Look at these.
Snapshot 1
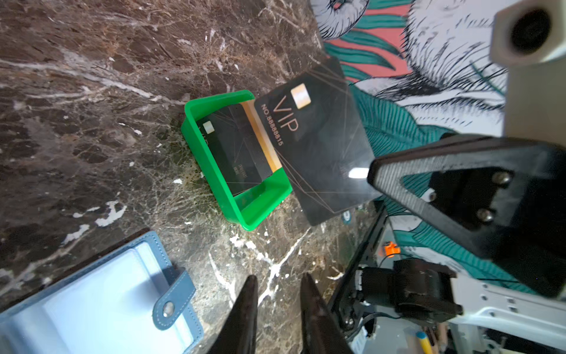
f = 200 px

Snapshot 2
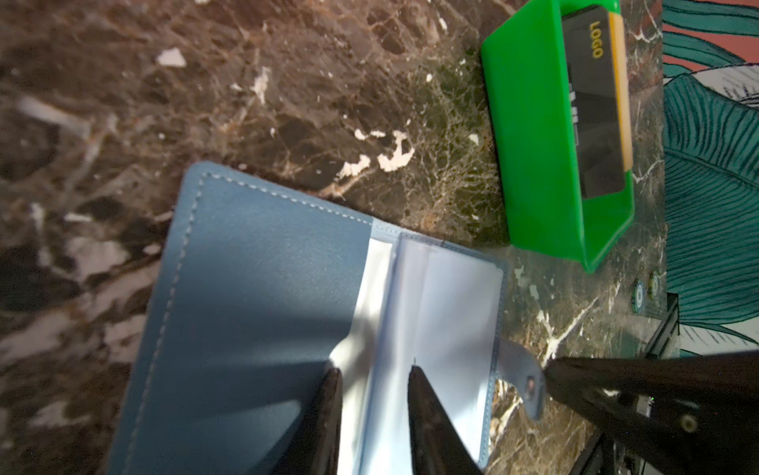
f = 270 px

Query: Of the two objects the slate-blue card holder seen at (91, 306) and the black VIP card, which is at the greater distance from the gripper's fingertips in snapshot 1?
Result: the slate-blue card holder
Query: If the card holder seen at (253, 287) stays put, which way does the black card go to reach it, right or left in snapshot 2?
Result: left
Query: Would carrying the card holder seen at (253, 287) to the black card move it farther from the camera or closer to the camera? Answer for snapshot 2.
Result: farther
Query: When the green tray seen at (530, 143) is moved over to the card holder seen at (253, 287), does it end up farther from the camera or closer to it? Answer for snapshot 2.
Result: closer
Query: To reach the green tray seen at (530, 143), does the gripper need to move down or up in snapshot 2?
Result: up
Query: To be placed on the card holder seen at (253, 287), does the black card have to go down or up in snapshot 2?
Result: down
